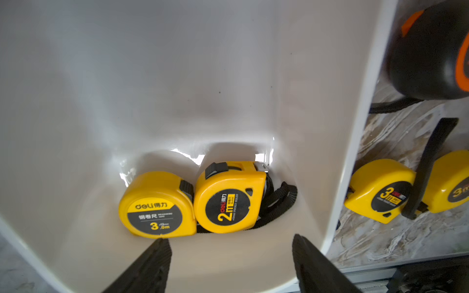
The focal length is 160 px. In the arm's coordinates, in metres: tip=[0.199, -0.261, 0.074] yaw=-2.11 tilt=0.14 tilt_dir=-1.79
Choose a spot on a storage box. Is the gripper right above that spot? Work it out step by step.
Storage box: at (178, 76)
Spot straight below the gripper: (225, 201)
Error right in the picture ≈ -0.028 m
Error up in the picture ≈ 0.084 m
Picture right, in the arm's axes = (cos(yaw), sin(yaw)) = (cos(-2.11), sin(-2.11)) = (-0.513, -0.858)
Picture up, in the arm's axes = (-sin(yaw), cos(yaw)) = (0.858, -0.513)
Move = error right × picture right + error up × picture up = -0.028 × (-0.513, -0.858) + 0.084 × (0.858, -0.513) = (0.086, -0.019) m
Goal = tip + move = (0.199, -0.261) + (0.086, -0.019) = (0.285, -0.280) m
Distance to move = √(0.086² + (-0.019)²) = 0.088 m
Lined up (within 0.02 m)? 0.088 ≥ 0.02, so no
